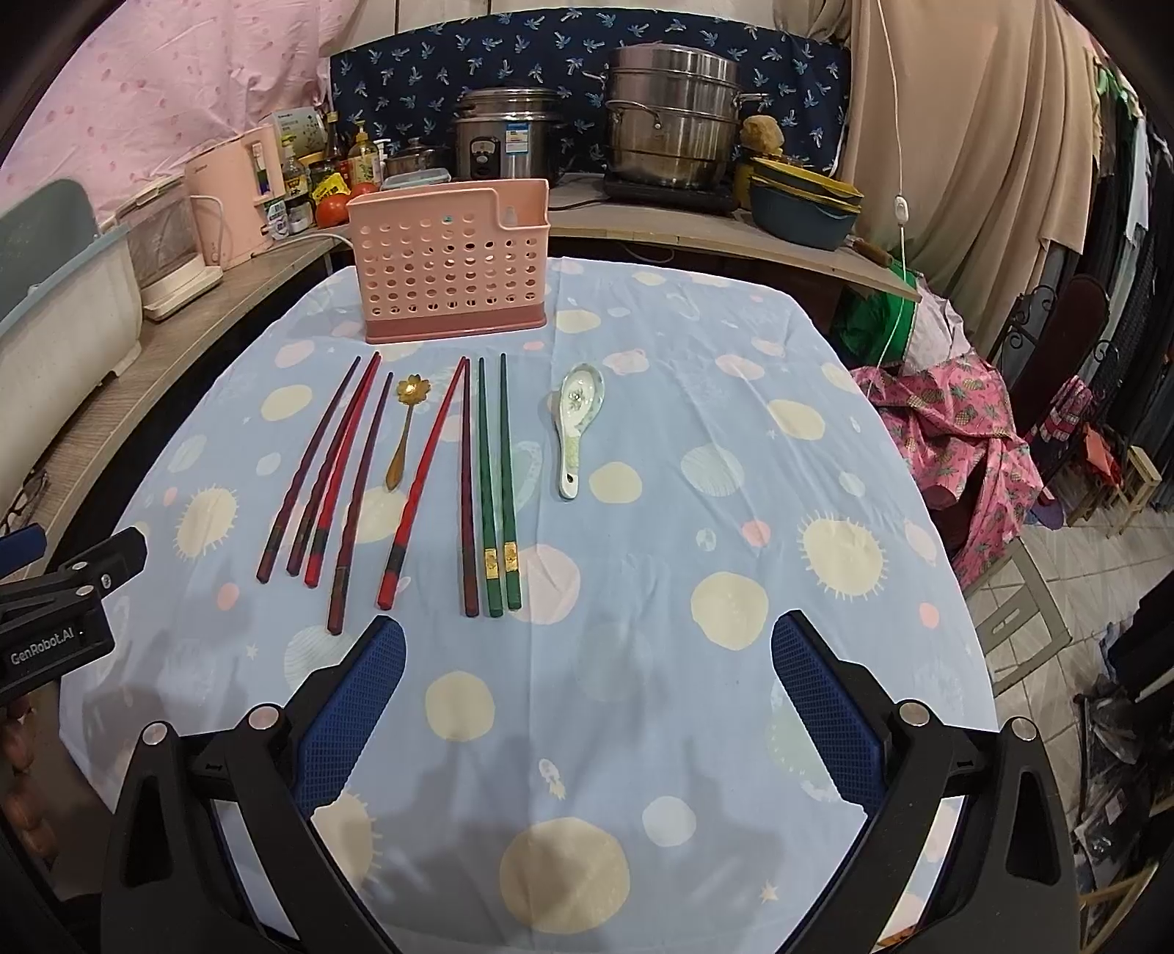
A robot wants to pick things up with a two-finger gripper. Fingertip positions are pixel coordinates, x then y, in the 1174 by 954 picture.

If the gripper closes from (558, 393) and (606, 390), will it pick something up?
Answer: No

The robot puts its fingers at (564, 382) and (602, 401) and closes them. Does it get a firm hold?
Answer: Yes

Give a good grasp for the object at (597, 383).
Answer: [[533, 418], [615, 376]]

